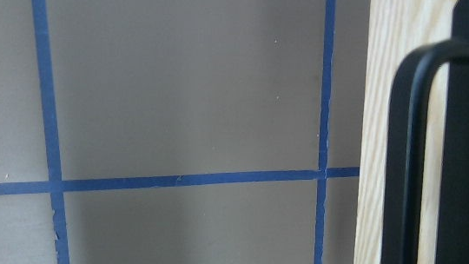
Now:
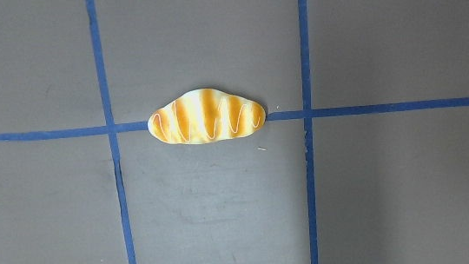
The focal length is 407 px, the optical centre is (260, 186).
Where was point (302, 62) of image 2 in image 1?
[44, 113]
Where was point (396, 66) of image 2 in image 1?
[182, 128]
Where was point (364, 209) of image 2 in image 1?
out of view
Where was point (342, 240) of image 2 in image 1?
out of view
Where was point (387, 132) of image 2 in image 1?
[173, 212]
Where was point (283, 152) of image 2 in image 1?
[19, 240]
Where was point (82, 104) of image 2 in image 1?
out of view
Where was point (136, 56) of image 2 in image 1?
out of view
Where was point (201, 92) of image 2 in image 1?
out of view
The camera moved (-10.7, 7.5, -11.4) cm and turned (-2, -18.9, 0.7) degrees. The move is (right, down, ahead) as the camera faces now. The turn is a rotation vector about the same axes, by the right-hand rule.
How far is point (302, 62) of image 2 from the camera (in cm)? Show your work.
Match in image 1: (44, 113)
Lens distortion: small
Corrected for the turn = (44, 113) rotated by (2, 18.9, -0.7) degrees = (194, 108)
Shift in x = 194 − 302 = -108 px
Pixels from centre = 194 − 260 = -66 px
Depth = (focal length × move right − pixels from centre × move ahead) ÷ shift = (407 × (-10.7) − (-66) × (-11.4)) ÷ (-108) = (-4354.9 − 752.4) ÷ (-108) = -5107.3 ÷ (-108) = 47.3 cm
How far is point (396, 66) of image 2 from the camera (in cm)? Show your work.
Match in image 1: (182, 128)
Lens distortion: small
Corrected for the turn = (182, 128) rotated by (2, 18.9, -0.7) degrees = (317, 114)
Shift in x = 317 − 396 = -79 px
Pixels from centre = 317 − 260 = 57 px
Depth = (focal length × move right − pixels from centre × move ahead) ÷ shift = (407 × (-10.7) − 57 × (-11.4)) ÷ (-79) = (-4354.9 − (-649.8)) ÷ (-79) = -3705.1 ÷ (-79) = 46.9 cm
